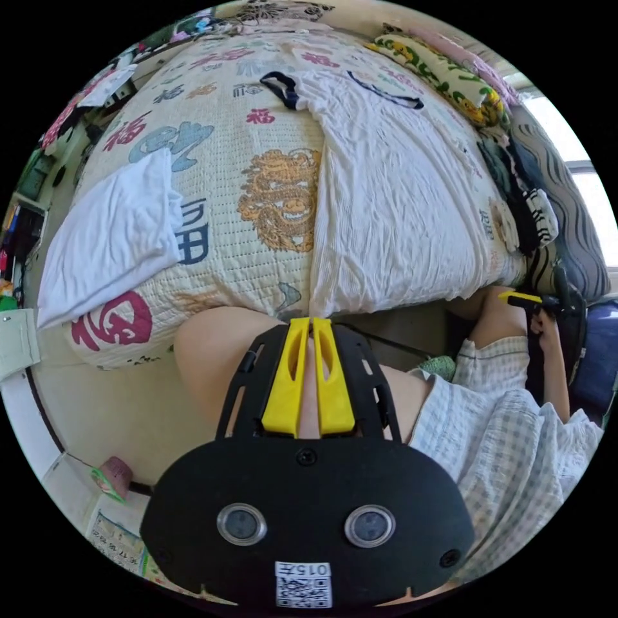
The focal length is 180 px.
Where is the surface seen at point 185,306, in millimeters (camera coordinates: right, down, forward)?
(-134, -10, 167)

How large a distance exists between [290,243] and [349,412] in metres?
0.167

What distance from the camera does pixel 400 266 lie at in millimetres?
224

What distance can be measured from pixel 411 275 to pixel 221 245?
0.802 feet

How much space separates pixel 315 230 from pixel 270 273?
2.71 inches

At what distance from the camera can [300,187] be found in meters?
0.180

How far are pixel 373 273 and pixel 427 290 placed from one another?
0.127m

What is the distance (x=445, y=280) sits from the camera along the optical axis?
26.5cm

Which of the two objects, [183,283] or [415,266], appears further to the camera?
[415,266]

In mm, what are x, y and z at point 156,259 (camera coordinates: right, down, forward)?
(-147, -53, 129)

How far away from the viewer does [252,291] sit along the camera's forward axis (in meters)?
0.182

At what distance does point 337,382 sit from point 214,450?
0.056m

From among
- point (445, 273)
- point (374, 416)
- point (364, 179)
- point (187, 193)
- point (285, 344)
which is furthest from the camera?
point (445, 273)

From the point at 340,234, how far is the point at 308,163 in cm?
10.5

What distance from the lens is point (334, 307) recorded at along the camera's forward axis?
229 millimetres

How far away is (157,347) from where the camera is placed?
0.620 ft

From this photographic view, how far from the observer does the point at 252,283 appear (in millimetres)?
179

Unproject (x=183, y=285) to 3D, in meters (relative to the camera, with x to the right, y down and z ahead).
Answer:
(-0.131, -0.031, 0.157)

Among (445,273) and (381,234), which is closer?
(381,234)

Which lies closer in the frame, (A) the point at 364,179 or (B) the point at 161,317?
(B) the point at 161,317

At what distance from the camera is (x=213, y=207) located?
155 millimetres

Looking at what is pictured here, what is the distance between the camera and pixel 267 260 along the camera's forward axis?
0.177 meters

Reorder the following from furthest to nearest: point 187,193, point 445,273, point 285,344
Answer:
point 445,273 > point 187,193 > point 285,344
